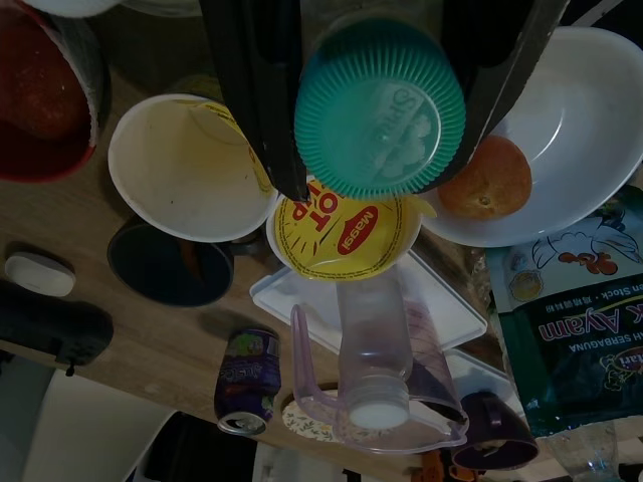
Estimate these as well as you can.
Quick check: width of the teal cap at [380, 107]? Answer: 1.1 in
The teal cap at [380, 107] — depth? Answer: 2.6 in
